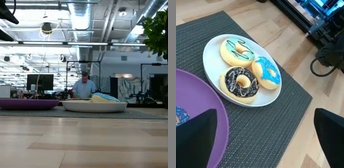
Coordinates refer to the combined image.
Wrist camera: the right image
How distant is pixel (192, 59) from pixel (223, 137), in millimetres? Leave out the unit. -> 179
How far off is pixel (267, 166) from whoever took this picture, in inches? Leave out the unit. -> 12.9
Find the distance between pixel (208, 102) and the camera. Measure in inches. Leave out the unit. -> 12.4
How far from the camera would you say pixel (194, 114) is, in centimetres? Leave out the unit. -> 29.5
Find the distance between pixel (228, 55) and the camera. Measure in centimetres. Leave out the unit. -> 38.3
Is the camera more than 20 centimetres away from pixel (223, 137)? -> Yes
